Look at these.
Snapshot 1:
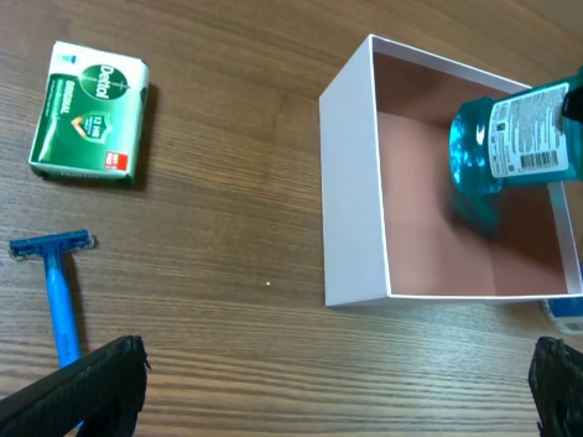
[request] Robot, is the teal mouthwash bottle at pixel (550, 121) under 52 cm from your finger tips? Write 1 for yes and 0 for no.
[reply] 1
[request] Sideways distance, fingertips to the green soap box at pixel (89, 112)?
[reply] 15.9 cm to the left.
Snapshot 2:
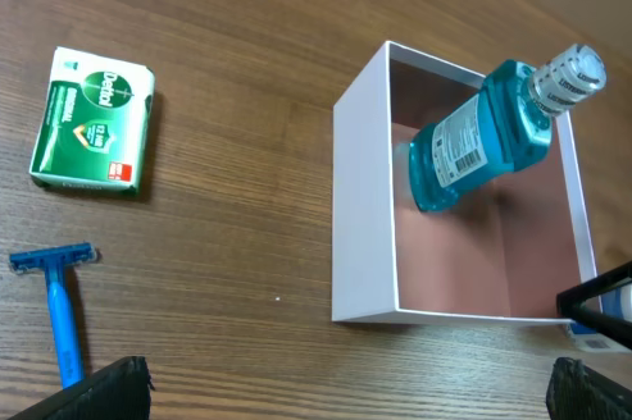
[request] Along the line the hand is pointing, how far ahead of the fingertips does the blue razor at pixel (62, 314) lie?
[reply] Approx. 11.6 cm.
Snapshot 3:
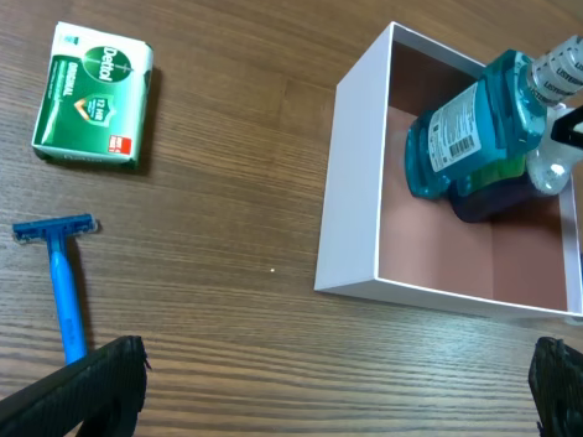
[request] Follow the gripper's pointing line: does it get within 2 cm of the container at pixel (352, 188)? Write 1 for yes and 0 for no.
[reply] 0
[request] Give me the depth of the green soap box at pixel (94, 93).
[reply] Approx. 25.0 cm.
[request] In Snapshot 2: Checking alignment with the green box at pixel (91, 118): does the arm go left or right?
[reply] Left.
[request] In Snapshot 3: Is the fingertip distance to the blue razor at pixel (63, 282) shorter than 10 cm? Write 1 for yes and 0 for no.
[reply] 0
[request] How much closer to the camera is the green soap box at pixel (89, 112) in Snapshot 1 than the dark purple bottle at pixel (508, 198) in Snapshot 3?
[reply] 8.8 cm.
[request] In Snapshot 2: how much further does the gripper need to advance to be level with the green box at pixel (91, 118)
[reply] Approx. 18.6 cm.
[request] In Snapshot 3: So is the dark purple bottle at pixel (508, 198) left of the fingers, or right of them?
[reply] Right.
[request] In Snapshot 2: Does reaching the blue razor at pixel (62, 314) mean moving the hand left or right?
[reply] Left.
